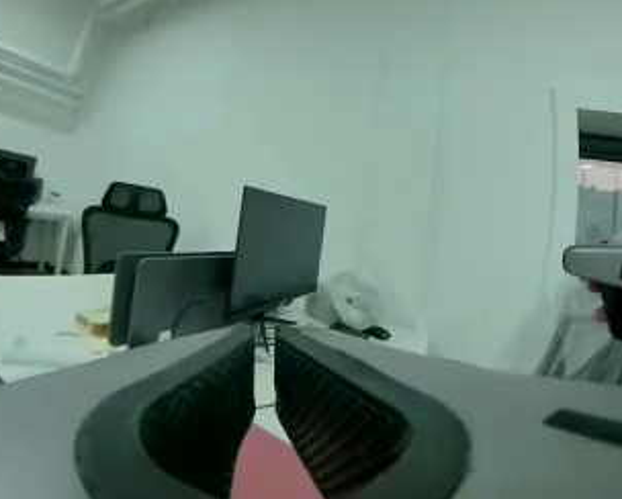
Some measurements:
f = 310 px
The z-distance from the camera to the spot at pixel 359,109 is 1.5 m.
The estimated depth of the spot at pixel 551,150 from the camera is 1.1 m.
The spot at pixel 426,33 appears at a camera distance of 1.3 m.
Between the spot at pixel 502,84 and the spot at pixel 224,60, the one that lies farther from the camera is the spot at pixel 224,60.
